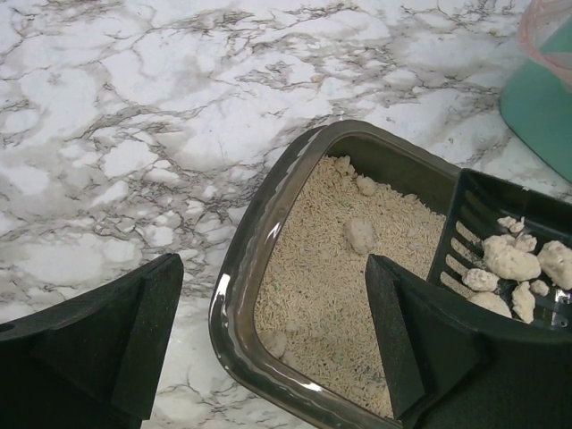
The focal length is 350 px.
deeper of the loaded scoop @ x=514, y=259 and the spot at x=239, y=211 - The spot at x=239, y=211
deeper of the spot at x=340, y=21 and the spot at x=92, y=257 - The spot at x=340, y=21
deeper of the spot at x=72, y=270 and the spot at x=13, y=59 - The spot at x=13, y=59
the spot at x=36, y=183 depth estimate - 368 millimetres
